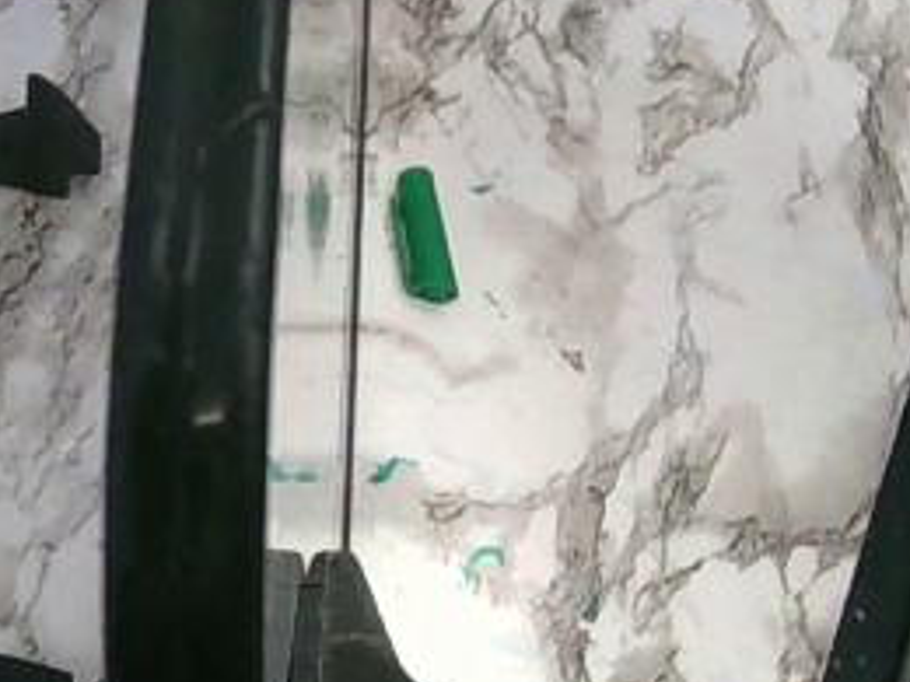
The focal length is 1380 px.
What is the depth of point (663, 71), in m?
0.474
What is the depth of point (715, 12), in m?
0.497
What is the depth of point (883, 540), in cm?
42.9
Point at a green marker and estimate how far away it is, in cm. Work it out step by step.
Location: (428, 260)
Endpoints: (408, 173), (434, 304)
Span in pixels = √((434 − 408)² + (304 − 173)²) = 134 px
Physical span ≈ 4.1 cm
Distance from the camera = focal length × physical span / span in pixels = 1380 × 4.1 / 134 = 42.2 cm
